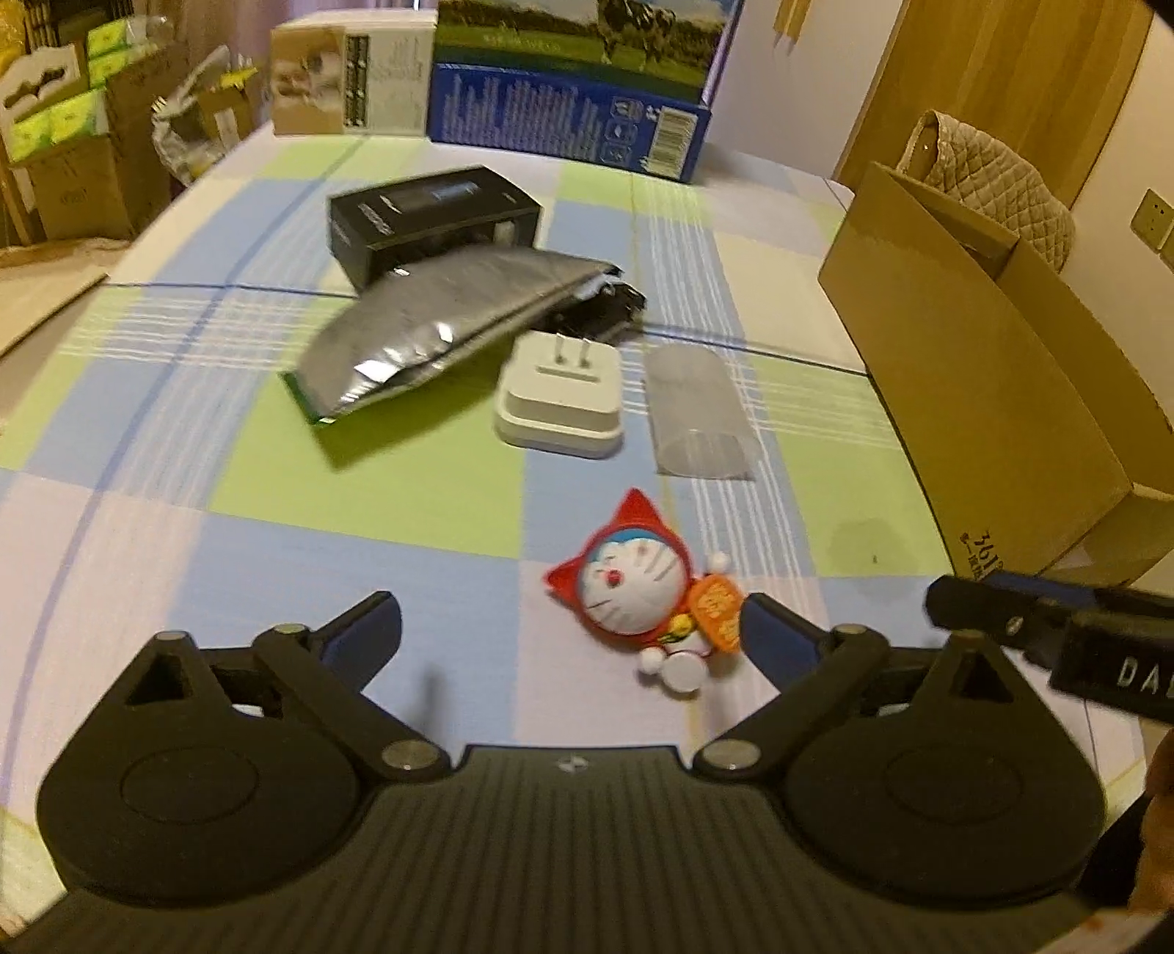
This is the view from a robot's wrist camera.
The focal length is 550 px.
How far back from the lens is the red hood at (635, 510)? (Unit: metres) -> 0.205 metres
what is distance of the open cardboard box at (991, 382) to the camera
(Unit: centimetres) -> 24.4 centimetres
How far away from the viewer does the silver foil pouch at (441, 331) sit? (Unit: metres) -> 0.251 metres
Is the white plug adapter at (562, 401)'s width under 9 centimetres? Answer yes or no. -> yes
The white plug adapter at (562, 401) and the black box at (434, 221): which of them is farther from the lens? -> the black box
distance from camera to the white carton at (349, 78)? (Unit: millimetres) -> 428 millimetres
